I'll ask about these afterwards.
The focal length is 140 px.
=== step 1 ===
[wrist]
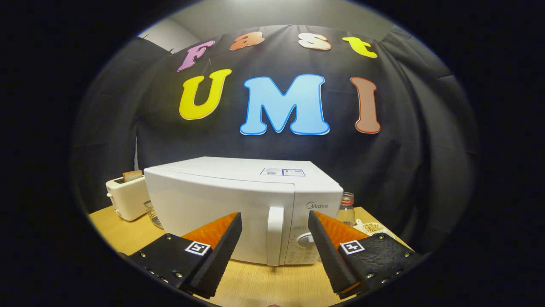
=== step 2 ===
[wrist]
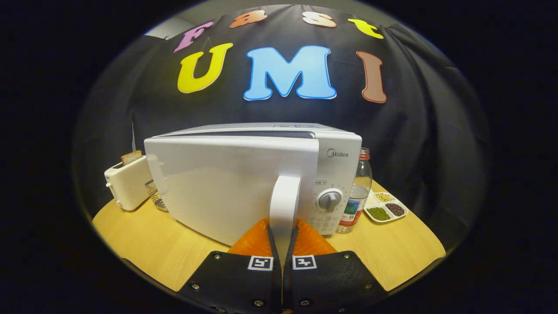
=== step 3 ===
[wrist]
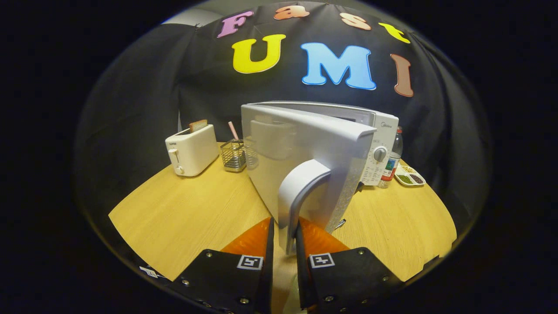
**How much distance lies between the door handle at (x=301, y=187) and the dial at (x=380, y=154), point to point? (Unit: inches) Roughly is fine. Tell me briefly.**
Just about 12 inches.

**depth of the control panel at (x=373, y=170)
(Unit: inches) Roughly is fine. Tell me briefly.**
Looks like 13 inches.

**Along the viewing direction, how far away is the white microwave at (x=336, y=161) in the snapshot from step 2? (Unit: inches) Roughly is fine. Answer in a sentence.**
The white microwave at (x=336, y=161) in the snapshot from step 2 sits about 7 inches away.

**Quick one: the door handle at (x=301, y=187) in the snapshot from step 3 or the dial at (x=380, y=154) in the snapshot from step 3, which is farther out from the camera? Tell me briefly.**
the dial

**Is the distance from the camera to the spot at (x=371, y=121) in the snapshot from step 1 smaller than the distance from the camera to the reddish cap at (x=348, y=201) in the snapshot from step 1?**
Nope.

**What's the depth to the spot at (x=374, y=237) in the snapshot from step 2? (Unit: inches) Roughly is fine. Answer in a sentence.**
It's 9 inches away.

